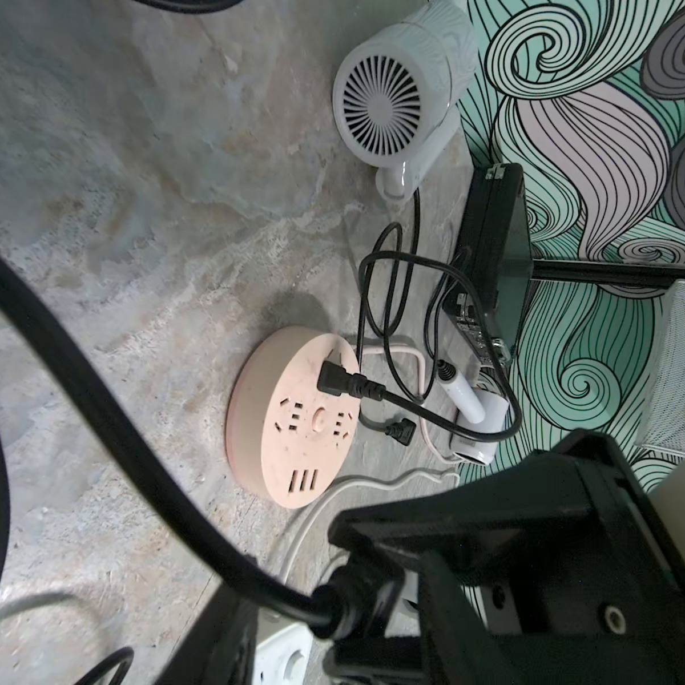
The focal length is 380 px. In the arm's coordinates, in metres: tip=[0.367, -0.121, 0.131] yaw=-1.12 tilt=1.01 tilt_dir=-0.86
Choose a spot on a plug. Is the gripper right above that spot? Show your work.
Plug: pixel (335, 608)
Going straight down, the gripper lands at: (91, 438)
Gap right in the picture ≈ -0.004 m
Gap up in the picture ≈ -0.007 m
Picture right, in the arm's axes = (cos(yaw), sin(yaw)) = (cos(-1.12), sin(-1.12)) = (0.436, -0.900)
Picture up, in the arm's axes = (-sin(yaw), cos(yaw)) = (0.900, 0.436)
Move = gap right · picture right + gap up · picture up = -0.004 · (0.436, -0.900) + (-0.007) · (0.900, 0.436) = (-0.008, 0.001) m
Target = tip + move = (0.367, -0.121) + (-0.008, 0.001) = (0.359, -0.120) m
Distance to move = √((-0.008)² + 0.001²) = 0.008 m
Lined up (within 0.02 m)? 0.008 < 0.02, so yes
